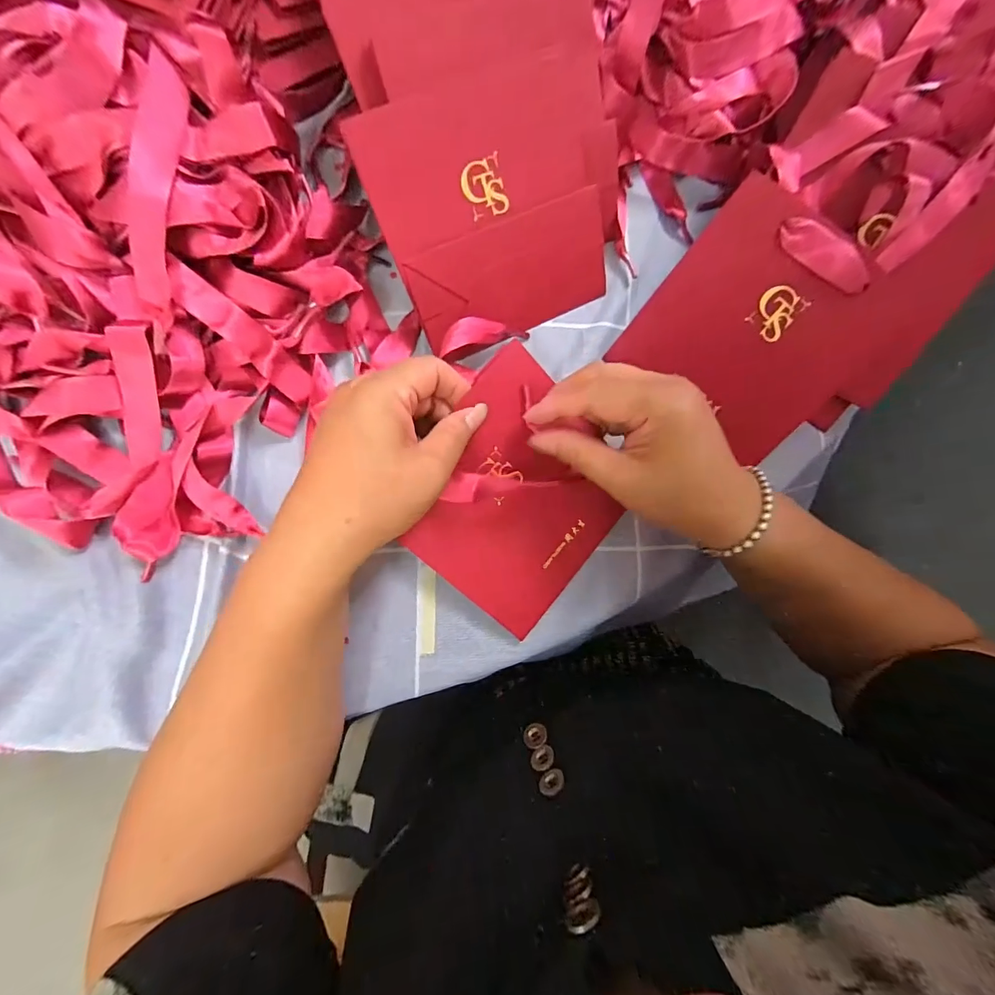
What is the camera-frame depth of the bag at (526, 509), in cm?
27.0
